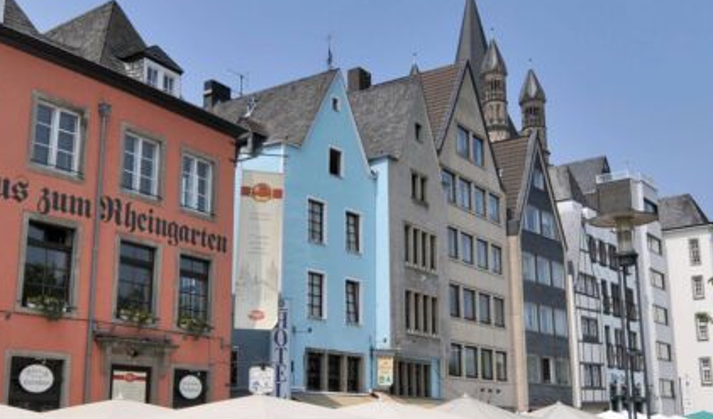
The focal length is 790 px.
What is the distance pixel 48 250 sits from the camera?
19698 mm

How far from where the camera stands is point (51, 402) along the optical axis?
18818 millimetres

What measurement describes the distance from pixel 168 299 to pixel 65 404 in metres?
4.40

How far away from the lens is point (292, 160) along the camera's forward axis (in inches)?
1161

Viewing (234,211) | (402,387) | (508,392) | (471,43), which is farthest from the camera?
(471,43)

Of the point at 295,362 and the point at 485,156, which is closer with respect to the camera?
the point at 295,362

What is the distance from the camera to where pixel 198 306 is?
2339cm

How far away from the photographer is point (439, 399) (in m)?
34.5

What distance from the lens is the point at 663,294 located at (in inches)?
2548

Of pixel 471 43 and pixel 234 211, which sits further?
pixel 471 43

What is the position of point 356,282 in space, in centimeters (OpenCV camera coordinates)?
(-1, 292, 3159)

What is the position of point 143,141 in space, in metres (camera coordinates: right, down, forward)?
(-6.17, -1.94, 22.92)

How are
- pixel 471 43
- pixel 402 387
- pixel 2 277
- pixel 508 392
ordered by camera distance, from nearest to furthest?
1. pixel 2 277
2. pixel 402 387
3. pixel 508 392
4. pixel 471 43

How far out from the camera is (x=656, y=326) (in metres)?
62.1

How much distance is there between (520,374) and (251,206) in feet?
70.8

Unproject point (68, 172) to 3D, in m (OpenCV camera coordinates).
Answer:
(-7.48, -0.96, 20.49)

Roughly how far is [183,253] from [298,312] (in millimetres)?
6560

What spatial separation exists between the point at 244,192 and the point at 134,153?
462cm

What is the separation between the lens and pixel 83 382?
1949 centimetres

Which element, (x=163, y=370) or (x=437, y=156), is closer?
(x=163, y=370)

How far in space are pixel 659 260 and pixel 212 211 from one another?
5037 cm

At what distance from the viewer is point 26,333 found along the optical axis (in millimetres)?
18475

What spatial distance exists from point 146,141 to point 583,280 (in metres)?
34.6
